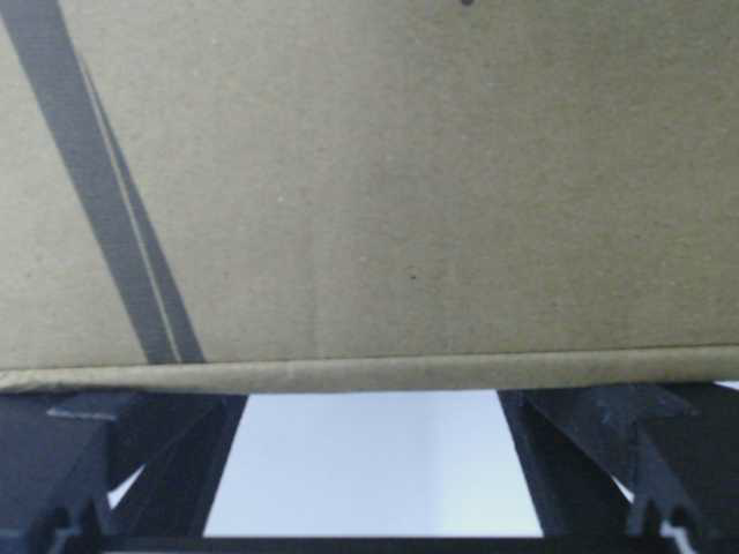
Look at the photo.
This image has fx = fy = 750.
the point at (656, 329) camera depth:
0.10 m
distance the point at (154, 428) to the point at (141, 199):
0.03 m
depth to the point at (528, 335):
0.10 m
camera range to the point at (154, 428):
0.10 m
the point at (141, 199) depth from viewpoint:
0.09 m
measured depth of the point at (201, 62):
0.08 m
